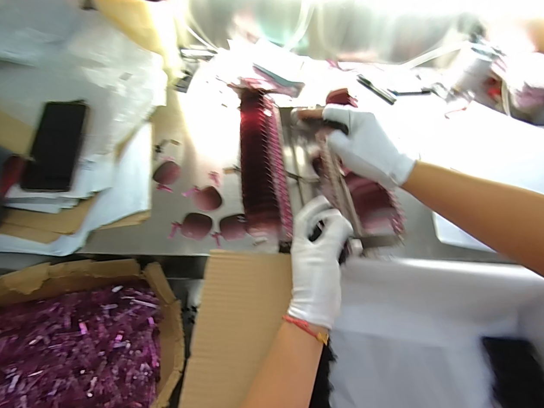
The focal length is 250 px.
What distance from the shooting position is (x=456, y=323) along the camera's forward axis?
17.66 inches

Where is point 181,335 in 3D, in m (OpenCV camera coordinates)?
(-0.137, 0.200, 0.386)

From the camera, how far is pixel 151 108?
1.580 ft

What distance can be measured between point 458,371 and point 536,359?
11.5 cm

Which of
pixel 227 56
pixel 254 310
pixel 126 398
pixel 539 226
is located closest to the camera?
pixel 539 226

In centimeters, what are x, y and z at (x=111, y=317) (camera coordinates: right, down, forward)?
(-29.4, 20.7, 46.5)

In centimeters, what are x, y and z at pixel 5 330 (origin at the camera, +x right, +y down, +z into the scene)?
(-47.4, 22.5, 45.1)

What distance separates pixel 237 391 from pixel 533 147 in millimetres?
819

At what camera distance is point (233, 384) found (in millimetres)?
320

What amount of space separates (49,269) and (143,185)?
0.632ft

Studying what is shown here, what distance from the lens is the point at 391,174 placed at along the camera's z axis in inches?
11.47

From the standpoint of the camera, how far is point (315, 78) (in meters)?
0.72

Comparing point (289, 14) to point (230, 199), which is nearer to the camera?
point (230, 199)

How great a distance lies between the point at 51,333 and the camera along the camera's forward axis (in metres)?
0.44

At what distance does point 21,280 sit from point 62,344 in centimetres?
12.7

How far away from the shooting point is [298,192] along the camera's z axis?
50.0 cm

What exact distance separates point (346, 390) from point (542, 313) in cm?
31.9

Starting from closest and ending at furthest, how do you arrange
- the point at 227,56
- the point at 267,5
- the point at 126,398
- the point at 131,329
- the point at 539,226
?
1. the point at 539,226
2. the point at 126,398
3. the point at 131,329
4. the point at 227,56
5. the point at 267,5

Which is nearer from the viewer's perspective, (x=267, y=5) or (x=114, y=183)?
(x=114, y=183)

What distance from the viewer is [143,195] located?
462mm

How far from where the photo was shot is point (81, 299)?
47.2 centimetres

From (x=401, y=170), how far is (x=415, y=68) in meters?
0.67

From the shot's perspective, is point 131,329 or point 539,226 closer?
point 539,226
